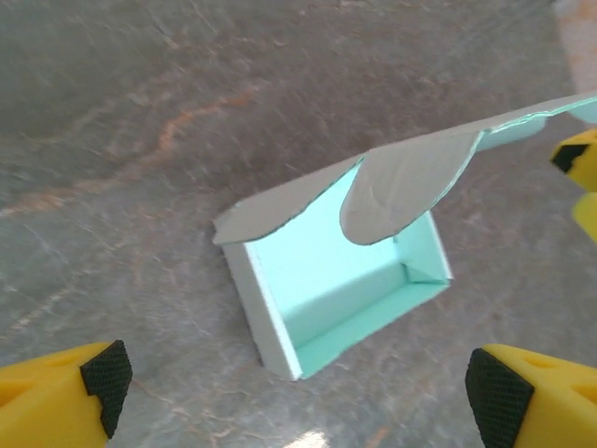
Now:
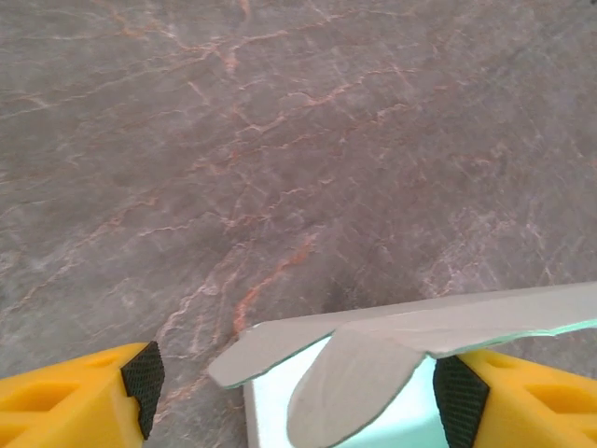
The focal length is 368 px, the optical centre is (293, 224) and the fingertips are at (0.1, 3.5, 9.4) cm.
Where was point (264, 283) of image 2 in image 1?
[198, 112]
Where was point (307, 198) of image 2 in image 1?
[257, 51]
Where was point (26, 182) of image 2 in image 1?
out of view
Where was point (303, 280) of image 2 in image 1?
[239, 123]
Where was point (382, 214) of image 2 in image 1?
[328, 92]
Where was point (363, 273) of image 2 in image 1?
[299, 136]
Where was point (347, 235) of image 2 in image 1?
[290, 98]
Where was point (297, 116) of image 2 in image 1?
out of view
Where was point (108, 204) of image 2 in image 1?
out of view
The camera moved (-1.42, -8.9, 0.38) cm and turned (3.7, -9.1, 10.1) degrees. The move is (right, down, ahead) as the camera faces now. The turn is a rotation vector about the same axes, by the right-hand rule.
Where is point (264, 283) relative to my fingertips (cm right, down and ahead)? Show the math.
Match in image 1: (198, 112)
Lens distortion: small
Corrected for the turn = (198, 112) rotated by (-3.7, 9.1, -10.1) degrees = (244, 153)
Parallax in y = 153 − 283 = -130 px
Pixels from centre = 153 − 224 = -71 px
Depth = (focal length × move down − pixels from centre × move ahead) ÷ parallax = (368 × (-8.9) − (-71) × 0.38) ÷ (-130) = (-3275.2 − (-26.98)) ÷ (-130) = -3248.22 ÷ (-130) = 25.0 cm
Right of the camera = (x − centre x) × depth ÷ focal length = (264 − 293) × 25.0 ÷ 368 = -2.0 cm
Down from the camera = (y − centre y) × depth ÷ focal length = (283 − 224) × 25.0 ÷ 368 = 4.0 cm
From the fingertips = (right, down, depth) − fingertips = (-2.0, 4.0, 25.0) − (0.1, 3.5, 9.4) = (-2.1, 0.5, 15.6) cm
Between the fingers? no
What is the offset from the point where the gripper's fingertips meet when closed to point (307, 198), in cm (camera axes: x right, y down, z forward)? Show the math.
Match in image 1: (257, 51)
Lens distortion: small
Corrected for the turn = (257, 51) rotated by (-3.7, 9.1, -10.1) degrees = (289, 84)
Parallax in y = 84 − 198 = -114 px
Pixels from centre = 84 − 224 = -140 px
Depth = (focal length × move down − pixels from centre × move ahead) ÷ parallax = (368 × (-8.9) − (-140) × 0.38) ÷ (-114) = (-3275.2 − (-53.2)) ÷ (-114) = -3222 ÷ (-114) = 28.3 cm
Right of the camera = (x − centre x) × depth ÷ focal length = (307 − 293) × 28.3 ÷ 368 = 1.1 cm
Down from the camera = (y − centre y) × depth ÷ focal length = (198 − 224) × 28.3 ÷ 368 = -2.0 cm
From the fingertips = (right, down, depth) − fingertips = (1.1, -2.0, 28.3) − (0.1, 3.5, 9.4) = (1.0, -5.5, 18.9) cm
Between the fingers? no
